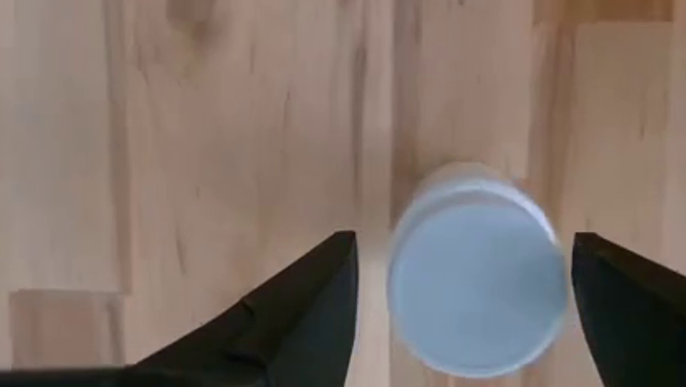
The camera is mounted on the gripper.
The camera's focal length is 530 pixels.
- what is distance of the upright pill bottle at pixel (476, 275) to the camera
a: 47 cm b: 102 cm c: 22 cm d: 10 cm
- d
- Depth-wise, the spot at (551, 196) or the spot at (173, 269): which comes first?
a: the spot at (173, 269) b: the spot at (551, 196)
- b
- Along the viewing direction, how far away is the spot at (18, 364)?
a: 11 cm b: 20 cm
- b
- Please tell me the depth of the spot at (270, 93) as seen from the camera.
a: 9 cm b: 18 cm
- b
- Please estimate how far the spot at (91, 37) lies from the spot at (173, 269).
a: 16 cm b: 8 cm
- b
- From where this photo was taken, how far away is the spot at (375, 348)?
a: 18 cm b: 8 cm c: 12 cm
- a
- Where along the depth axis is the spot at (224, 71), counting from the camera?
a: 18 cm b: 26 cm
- a
